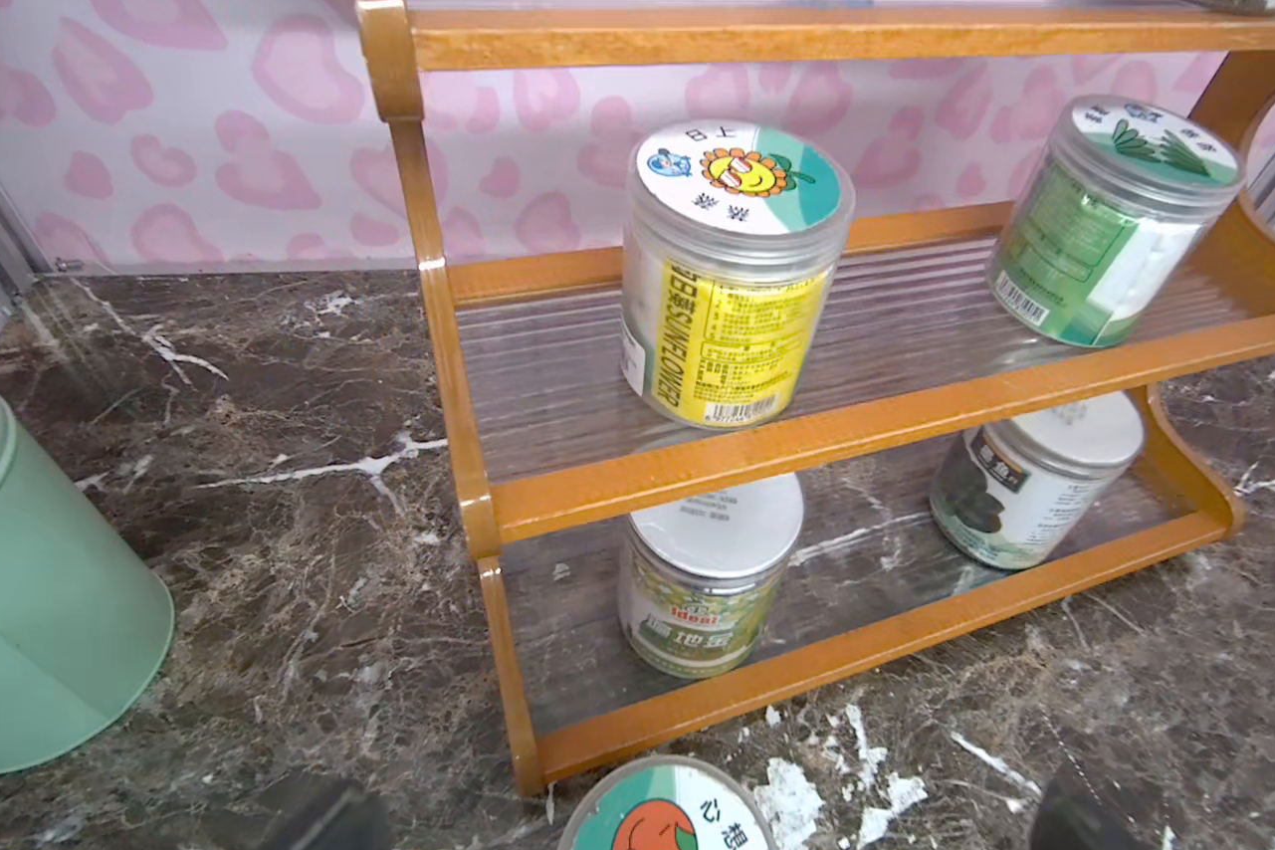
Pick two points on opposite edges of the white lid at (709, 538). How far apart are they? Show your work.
Real span ~ 6.9 cm
Edges: (653, 552), (803, 515)
Span in the image = sqrt((803 - 653)**2 + (552 - 515)**2) = 154 px
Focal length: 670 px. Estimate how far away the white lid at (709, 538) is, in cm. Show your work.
Distance = focal length * real span / span in the image = 670 * 6.9 / 154 = 30.0 cm
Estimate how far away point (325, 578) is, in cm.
38.0
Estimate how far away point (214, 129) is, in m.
0.48
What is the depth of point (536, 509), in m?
0.24
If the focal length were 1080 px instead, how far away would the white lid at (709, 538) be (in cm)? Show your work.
Distance = focal length * real span / span in the image = 1080 * 6.9 / 154 = 48.4 cm
